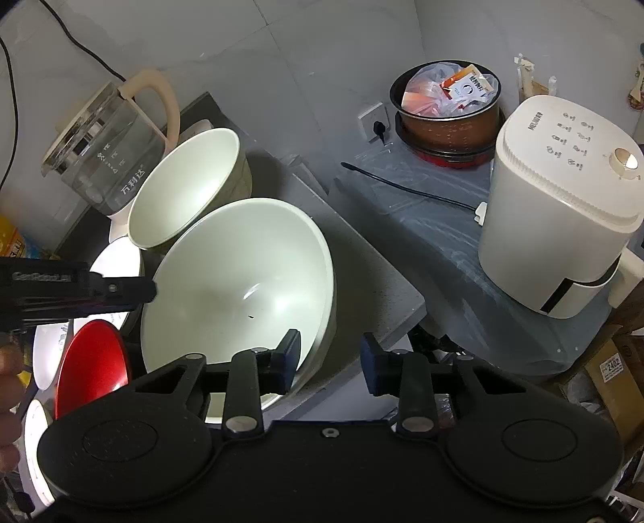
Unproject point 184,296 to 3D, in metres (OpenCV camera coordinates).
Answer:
(-0.115, 0.024, 0.217)

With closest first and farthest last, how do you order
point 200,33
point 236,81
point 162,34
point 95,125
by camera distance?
point 95,125 → point 162,34 → point 200,33 → point 236,81

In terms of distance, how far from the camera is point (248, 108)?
0.518 meters

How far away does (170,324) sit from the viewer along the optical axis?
0.202m

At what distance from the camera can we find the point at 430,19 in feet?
1.675

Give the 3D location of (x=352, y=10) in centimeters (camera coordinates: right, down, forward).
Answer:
(4.7, -54.2, 46.3)

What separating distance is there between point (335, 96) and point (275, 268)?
541 mm

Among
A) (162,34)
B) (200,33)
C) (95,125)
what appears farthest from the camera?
(200,33)

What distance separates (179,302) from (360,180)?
470 mm

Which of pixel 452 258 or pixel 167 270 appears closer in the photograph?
pixel 167 270

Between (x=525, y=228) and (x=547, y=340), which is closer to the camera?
(x=525, y=228)

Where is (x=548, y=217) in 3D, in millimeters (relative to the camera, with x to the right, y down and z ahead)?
(214, -48, 235)

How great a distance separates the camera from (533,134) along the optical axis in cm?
24.2

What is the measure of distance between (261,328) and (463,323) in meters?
0.385

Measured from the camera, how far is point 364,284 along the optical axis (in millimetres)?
229

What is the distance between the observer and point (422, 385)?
7.3 cm

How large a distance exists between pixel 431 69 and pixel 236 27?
1.286 feet

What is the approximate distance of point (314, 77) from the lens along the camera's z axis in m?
0.544

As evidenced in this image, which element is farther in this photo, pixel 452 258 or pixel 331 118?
pixel 331 118

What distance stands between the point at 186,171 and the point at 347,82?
1.539 ft

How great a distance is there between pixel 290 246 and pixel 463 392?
0.160 meters

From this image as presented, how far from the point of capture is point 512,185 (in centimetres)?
25.6

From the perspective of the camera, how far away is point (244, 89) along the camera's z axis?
48.3 centimetres
